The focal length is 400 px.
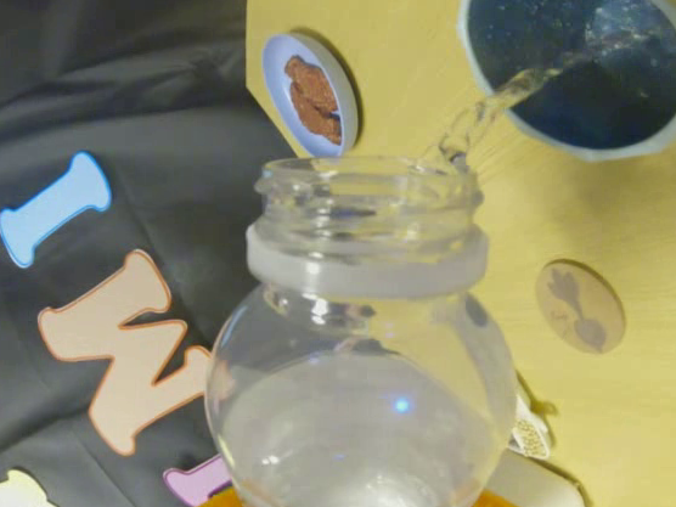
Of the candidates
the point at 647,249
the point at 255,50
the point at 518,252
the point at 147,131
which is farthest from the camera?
the point at 147,131

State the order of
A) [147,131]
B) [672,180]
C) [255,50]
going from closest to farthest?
[672,180], [255,50], [147,131]

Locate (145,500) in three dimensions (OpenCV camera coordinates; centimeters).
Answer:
(-42.6, 56.6, 61.2)

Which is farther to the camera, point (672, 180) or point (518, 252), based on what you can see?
point (518, 252)

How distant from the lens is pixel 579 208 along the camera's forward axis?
9.21 inches

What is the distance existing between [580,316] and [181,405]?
2.270 feet

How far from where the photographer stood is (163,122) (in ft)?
2.492

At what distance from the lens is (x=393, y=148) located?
410mm

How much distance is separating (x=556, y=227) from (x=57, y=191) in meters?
0.901

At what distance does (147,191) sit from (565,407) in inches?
32.02

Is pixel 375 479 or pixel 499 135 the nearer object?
pixel 375 479

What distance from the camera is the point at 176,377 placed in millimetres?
679

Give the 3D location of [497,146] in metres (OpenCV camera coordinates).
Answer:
(0.117, -0.098, 0.276)

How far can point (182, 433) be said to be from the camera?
0.658 metres

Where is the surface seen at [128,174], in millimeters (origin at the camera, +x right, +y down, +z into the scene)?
(-430, -207, 737)

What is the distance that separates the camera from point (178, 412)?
0.665 meters

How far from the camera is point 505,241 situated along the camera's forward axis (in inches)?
12.94

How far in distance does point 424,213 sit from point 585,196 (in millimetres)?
220

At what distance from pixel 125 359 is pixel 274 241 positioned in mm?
756

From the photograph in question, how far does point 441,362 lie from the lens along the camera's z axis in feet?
0.224

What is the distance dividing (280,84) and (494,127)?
0.340 meters

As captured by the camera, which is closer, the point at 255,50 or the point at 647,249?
the point at 647,249

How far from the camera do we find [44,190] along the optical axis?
70.4 cm
